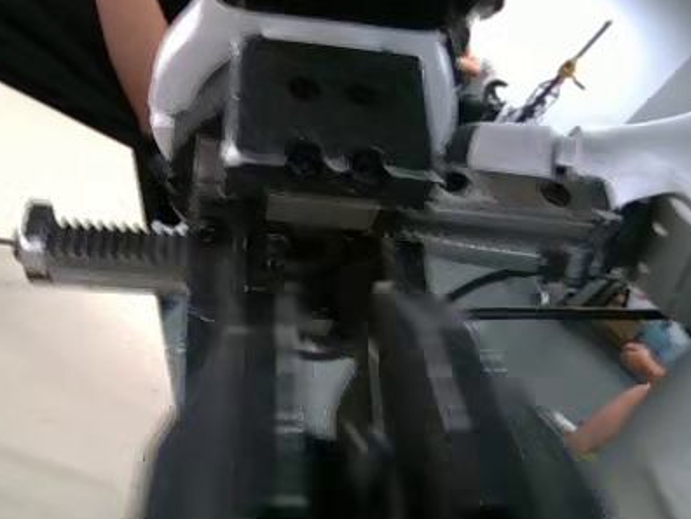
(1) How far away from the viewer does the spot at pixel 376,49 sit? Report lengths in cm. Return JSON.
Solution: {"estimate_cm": 12.4}
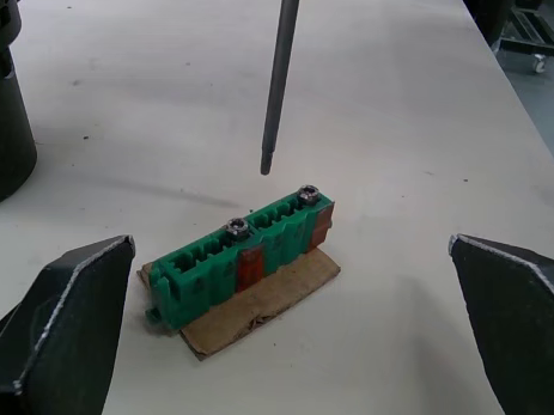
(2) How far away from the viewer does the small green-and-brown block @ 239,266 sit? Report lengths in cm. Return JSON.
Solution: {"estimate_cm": 10.4}
